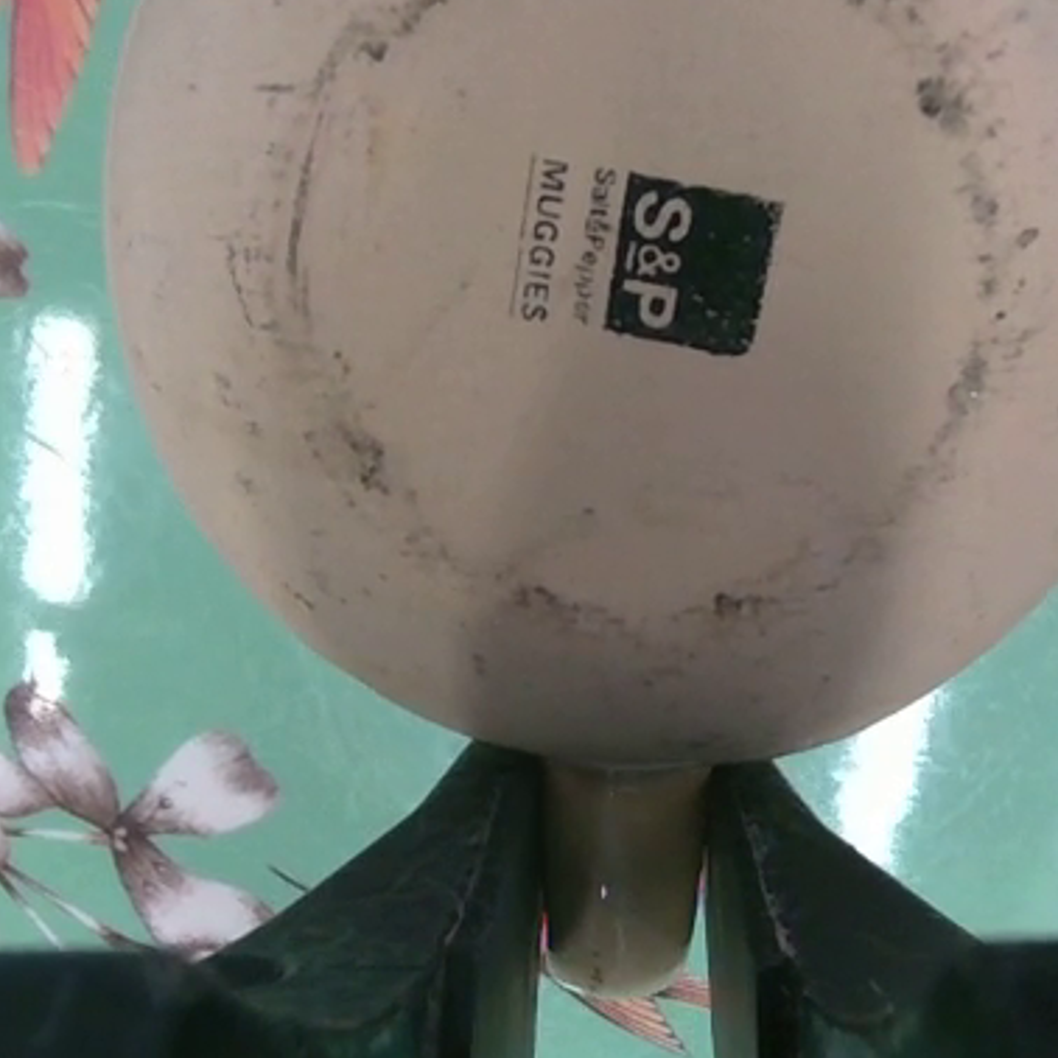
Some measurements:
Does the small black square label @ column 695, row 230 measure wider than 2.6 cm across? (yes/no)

no

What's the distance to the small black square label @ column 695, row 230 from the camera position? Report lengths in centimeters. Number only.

8.8

